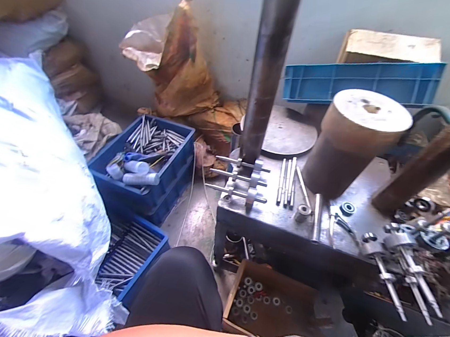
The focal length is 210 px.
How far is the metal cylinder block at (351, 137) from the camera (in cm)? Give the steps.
Opposite edges: (305, 185), (393, 99)
True span ≈ 30.5 cm
Span in pixels = √((393 − 305)² + (185 − 99)²) = 123 px
Depth = focal length × true span / span in pixels = 210 × 30.5 / 123 = 52.1 cm
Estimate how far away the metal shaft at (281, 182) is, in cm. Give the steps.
Opposite edges: (284, 158), (277, 206)
True span ≈ 13.8 cm
Span in pixels = √((284 − 277)² + (206 − 158)²) = 49 px
Depth = focal length × true span / span in pixels = 210 × 13.8 / 49 = 59.1 cm
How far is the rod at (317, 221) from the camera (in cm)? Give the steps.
Opposite edges: (319, 194), (315, 243)
True span ≈ 12.6 cm
Span in pixels = √((319 − 315)² + (243 − 194)²) = 49 px
Depth = focal length × true span / span in pixels = 210 × 12.6 / 49 = 54.0 cm
